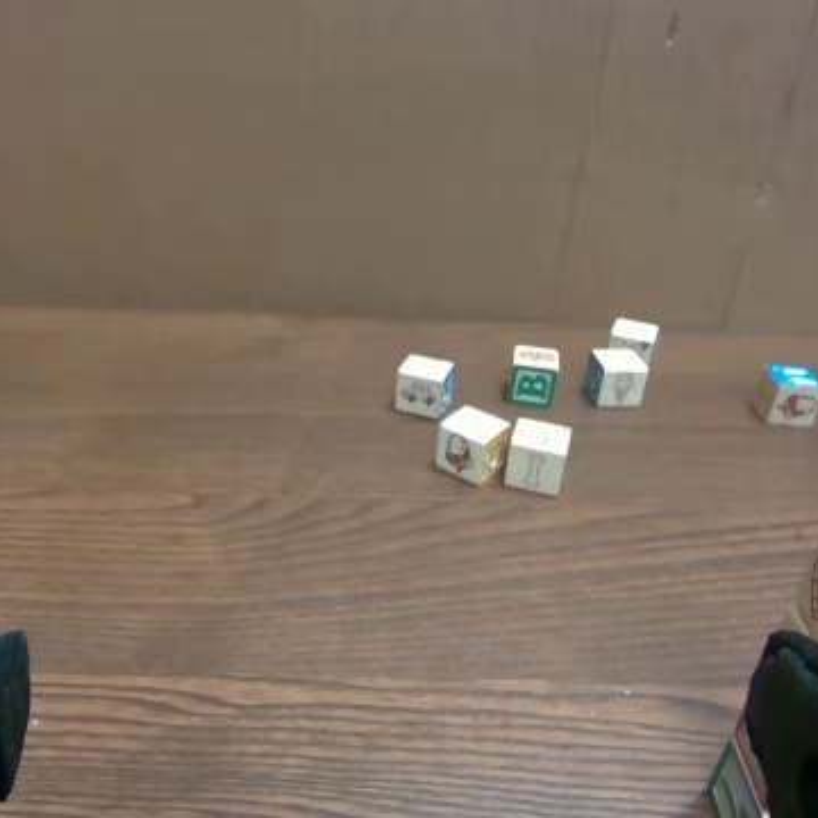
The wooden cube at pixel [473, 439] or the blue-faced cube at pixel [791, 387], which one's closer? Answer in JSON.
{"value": "wooden cube"}

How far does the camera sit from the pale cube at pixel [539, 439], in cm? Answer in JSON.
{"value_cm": 40.5}

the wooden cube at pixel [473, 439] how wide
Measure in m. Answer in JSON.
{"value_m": 0.039}

